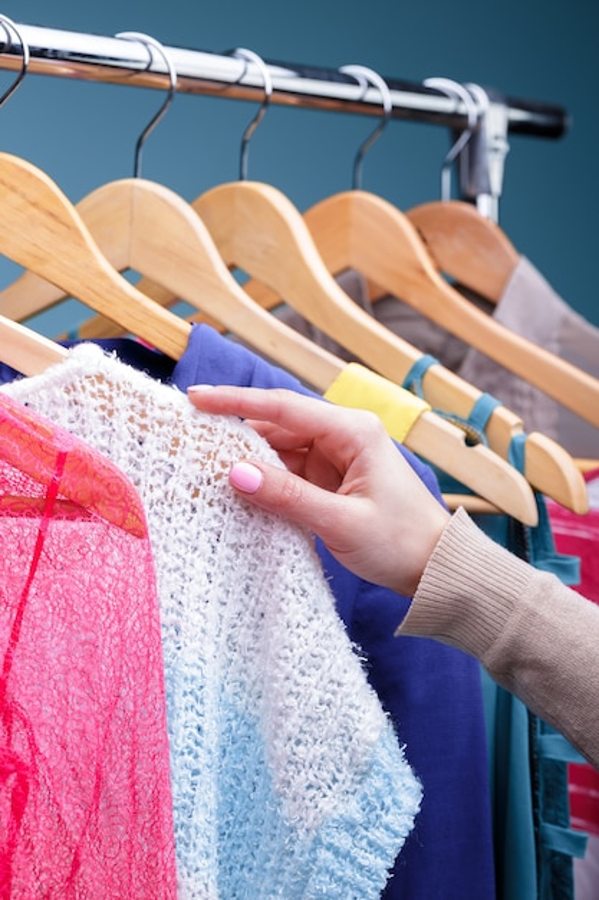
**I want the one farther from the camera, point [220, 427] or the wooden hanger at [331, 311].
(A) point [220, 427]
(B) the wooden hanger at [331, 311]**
B

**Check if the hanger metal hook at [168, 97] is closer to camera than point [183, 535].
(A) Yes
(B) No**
B

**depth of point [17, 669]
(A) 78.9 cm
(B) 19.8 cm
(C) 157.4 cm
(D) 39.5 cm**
A

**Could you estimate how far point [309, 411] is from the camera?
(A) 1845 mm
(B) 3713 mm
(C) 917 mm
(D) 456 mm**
C

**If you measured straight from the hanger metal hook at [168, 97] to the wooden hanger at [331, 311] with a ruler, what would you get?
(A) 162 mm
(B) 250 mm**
A

